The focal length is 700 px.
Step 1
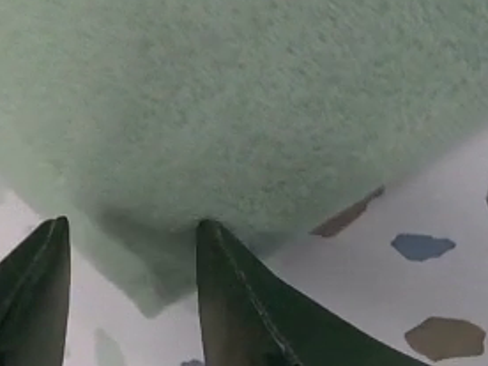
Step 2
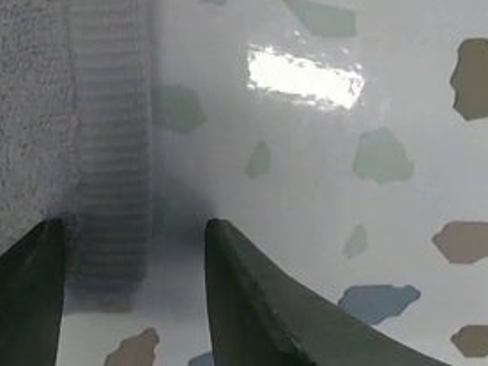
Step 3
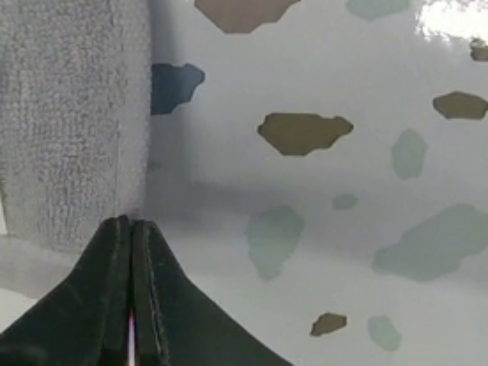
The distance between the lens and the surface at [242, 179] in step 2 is 149 mm.
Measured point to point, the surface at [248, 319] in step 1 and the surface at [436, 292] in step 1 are 73 mm apart.
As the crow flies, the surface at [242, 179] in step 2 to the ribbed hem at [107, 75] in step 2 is 37 mm.
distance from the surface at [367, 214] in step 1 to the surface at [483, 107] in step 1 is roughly 33 mm
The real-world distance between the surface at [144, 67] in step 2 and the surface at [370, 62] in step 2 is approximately 44 mm.
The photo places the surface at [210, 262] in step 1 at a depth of 121 mm.
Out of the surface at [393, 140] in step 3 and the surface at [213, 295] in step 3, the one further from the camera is the surface at [213, 295] in step 3.
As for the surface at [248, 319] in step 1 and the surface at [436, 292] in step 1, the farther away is the surface at [436, 292] in step 1.
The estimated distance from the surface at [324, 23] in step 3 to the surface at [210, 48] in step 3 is 23 mm.
